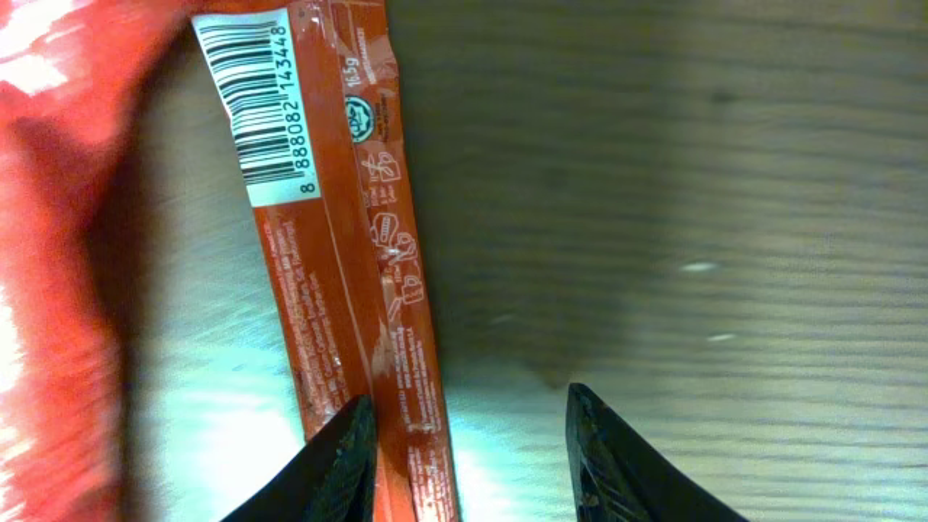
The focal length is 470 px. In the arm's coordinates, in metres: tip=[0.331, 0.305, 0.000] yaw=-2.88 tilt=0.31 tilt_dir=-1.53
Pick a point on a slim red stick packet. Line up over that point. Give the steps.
Slim red stick packet: pixel (358, 342)
Spot straight below the gripper: (455, 409)
Error right in the image ≈ -0.021 m
Error up in the image ≈ 0.016 m
Image right, in the arm's axes = (cos(yaw), sin(yaw)) = (cos(-2.88), sin(-2.88)) = (-0.966, -0.259)
Image up, in the arm's axes = (-sin(yaw), cos(yaw)) = (0.259, -0.966)
Move = error right * image right + error up * image up = -0.021 * (-0.966, -0.259) + 0.016 * (0.259, -0.966) = (0.024, -0.010) m
New position = tip + move = (0.331, 0.305) + (0.024, -0.010) = (0.355, 0.295) m
Distance to move = sqrt(0.024^2 + (-0.010)^2) = 0.026 m
Lined up before moving (within 0.02 m)? 0.026 >= 0.02, so no
